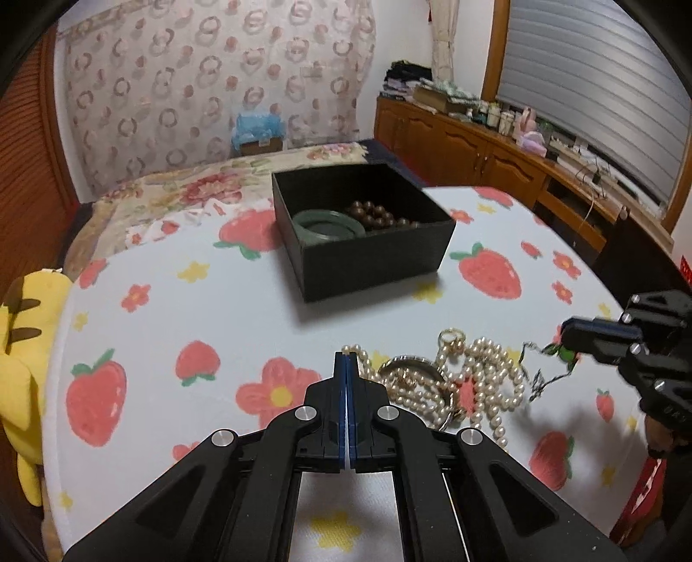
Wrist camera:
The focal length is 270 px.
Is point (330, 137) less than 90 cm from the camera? no
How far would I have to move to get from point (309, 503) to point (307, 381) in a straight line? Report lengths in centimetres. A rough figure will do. around 8 cm
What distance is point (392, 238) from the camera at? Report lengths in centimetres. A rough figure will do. around 18 cm
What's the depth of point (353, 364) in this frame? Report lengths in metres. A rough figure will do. around 0.11 m
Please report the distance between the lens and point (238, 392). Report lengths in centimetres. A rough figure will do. around 15 cm
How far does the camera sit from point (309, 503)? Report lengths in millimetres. around 112 mm
